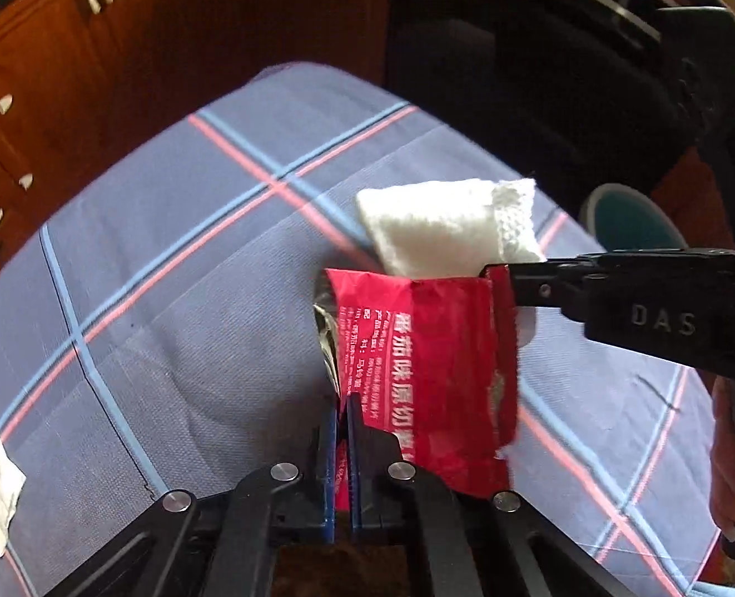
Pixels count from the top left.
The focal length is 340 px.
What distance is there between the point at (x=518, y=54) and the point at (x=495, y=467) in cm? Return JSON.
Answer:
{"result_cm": 63.3}
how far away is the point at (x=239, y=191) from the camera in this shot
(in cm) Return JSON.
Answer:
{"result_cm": 21.0}
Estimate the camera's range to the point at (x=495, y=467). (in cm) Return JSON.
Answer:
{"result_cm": 12.2}
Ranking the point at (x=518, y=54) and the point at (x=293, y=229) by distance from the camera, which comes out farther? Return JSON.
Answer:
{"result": "point at (x=518, y=54)"}
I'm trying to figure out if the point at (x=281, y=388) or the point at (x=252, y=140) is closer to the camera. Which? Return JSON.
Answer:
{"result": "point at (x=281, y=388)"}
